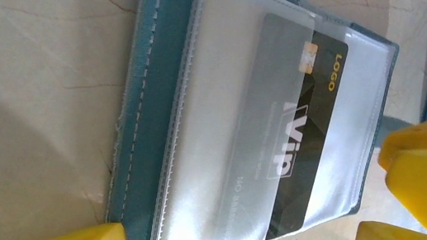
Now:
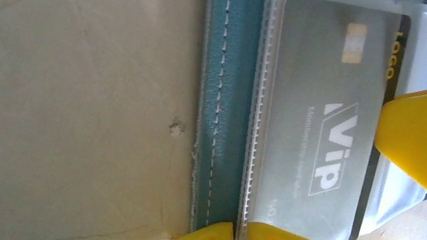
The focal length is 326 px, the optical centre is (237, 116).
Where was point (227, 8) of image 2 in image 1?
moved
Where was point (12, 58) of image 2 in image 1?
out of view
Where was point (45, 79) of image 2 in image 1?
out of view
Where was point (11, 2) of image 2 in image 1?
out of view
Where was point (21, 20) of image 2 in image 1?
out of view
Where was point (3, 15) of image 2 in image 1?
out of view
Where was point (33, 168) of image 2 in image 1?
out of view
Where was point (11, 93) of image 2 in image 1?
out of view
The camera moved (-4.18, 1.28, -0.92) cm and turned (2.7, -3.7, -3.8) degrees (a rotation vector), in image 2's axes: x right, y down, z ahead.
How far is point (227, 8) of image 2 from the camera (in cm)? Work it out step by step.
Same point in image 1: it moved, so can't triangulate
Estimated depth ≈ 7.1 cm
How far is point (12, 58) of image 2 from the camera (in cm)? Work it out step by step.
Same point in image 1: out of view, so can't triangulate
Estimated depth ≈ 5.5 cm
